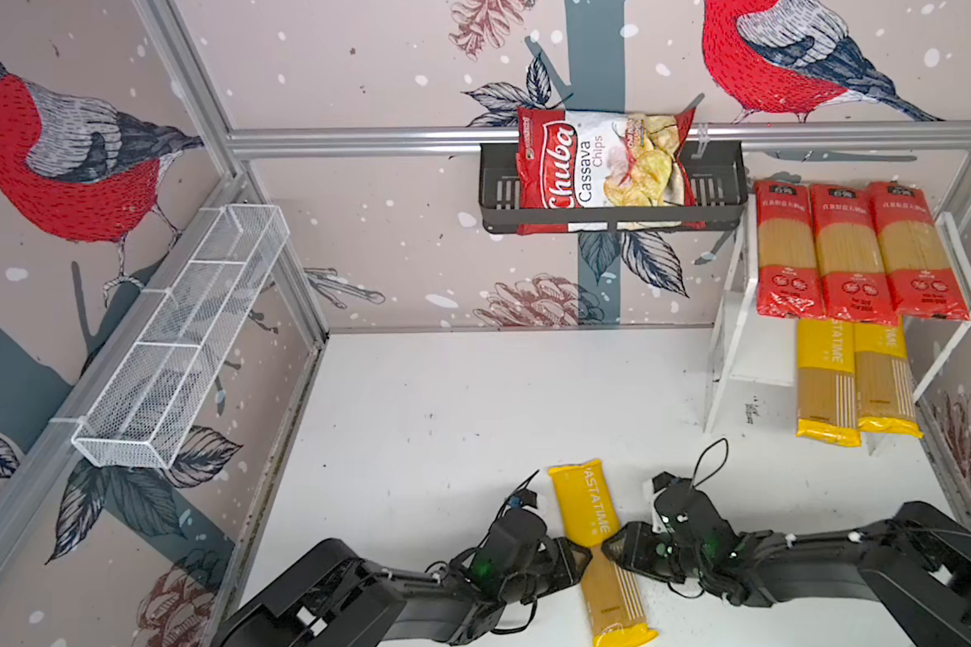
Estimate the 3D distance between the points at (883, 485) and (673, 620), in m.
0.44
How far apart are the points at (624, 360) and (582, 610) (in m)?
0.50
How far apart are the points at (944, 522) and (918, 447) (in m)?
0.61
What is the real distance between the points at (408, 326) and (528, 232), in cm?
46.8
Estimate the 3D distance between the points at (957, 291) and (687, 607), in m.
0.57
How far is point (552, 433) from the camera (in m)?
1.08
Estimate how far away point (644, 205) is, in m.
0.90
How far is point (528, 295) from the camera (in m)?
1.23
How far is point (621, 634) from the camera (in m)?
0.82
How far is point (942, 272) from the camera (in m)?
0.81
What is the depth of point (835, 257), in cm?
82.7
